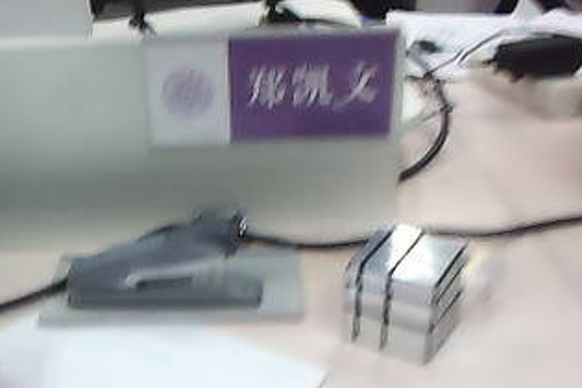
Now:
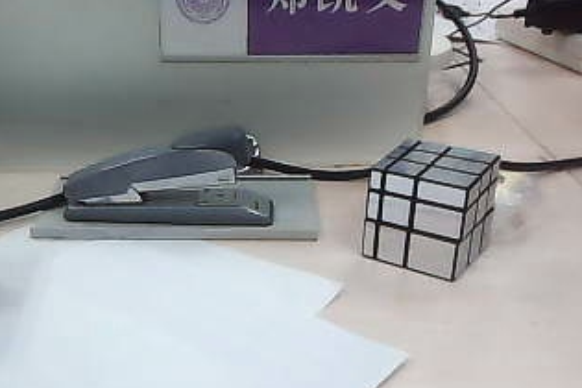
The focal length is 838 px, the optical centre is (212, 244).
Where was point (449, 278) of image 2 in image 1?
[423, 362]
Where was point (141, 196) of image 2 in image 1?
[139, 285]
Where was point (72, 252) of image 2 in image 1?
[78, 342]
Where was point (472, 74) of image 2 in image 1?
[445, 124]
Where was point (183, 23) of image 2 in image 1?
[170, 117]
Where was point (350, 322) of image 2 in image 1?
out of view
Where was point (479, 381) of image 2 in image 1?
out of view
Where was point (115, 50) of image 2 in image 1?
[108, 141]
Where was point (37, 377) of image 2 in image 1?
out of view
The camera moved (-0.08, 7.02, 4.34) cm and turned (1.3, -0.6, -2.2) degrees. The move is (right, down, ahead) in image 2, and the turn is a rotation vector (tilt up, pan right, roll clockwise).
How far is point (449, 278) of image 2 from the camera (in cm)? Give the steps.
Same point in image 1: (423, 362)
Lens distortion: small
Without the rotation = (423, 362) rotated by (-1.3, 0.6, 2.2) degrees = (428, 390)
Disparity in y = 390 - 278 = 112 px
Pixels from centre = 390 - 244 = 146 px
Depth = (focal length * move down - pixels from centre * move ahead) / disparity = (838 * 7.02 - 146 * 4.34) / 112 = (5882.76 - 633.64) / 112 = 5249.12 / 112 = 46.9 cm
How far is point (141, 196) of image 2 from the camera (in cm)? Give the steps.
Same point in image 1: (139, 285)
Lens distortion: small
Without the rotation = (139, 285) rotated by (-1.3, 0.6, 2.2) degrees = (146, 301)
Disparity in y = 301 - 196 = 105 px
Pixels from centre = 301 - 244 = 57 px
Depth = (focal length * move down - pixels from centre * move ahead) / disparity = (838 * 7.02 - 57 * 4.34) / 105 = (5882.76 - 247.38) / 105 = 5635.38 / 105 = 53.7 cm
